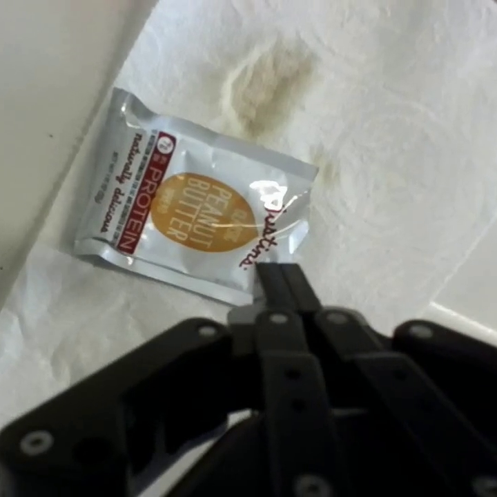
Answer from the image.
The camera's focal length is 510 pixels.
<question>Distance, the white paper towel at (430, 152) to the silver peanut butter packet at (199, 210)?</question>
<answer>10.9 cm</answer>
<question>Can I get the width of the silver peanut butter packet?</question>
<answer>6.8 cm</answer>
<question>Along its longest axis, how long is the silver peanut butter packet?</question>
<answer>9.6 cm</answer>
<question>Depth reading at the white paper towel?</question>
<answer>22.9 cm</answer>
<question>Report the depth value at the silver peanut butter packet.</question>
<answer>21.5 cm</answer>
